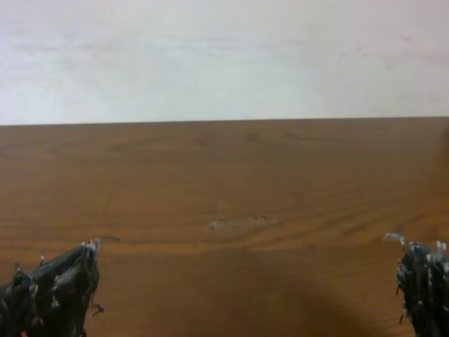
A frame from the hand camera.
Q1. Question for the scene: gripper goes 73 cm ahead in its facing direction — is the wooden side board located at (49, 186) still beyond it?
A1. No.

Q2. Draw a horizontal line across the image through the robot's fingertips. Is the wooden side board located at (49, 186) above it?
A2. Yes.

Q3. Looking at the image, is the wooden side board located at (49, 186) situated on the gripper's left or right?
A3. Left, judging by the image.

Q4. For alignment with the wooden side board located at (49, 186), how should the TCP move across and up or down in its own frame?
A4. The gripper should go 26.7 cm left and 13.1 cm down.

